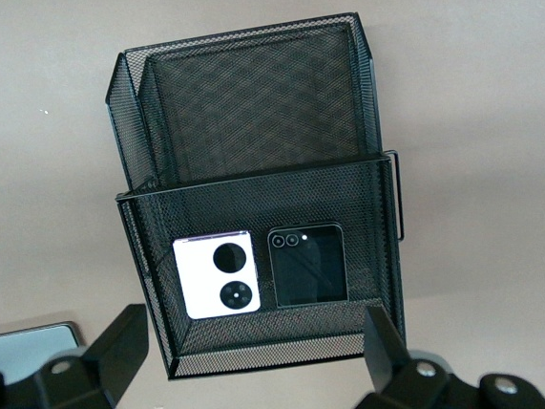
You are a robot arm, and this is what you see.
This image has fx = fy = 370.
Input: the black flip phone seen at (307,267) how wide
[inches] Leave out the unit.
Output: 2.7
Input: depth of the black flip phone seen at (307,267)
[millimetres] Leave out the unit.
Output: 354
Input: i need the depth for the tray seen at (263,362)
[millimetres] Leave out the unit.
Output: 379
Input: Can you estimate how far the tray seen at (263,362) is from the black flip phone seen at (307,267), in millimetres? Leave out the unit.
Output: 116
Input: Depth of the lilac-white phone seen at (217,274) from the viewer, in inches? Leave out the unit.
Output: 14.0
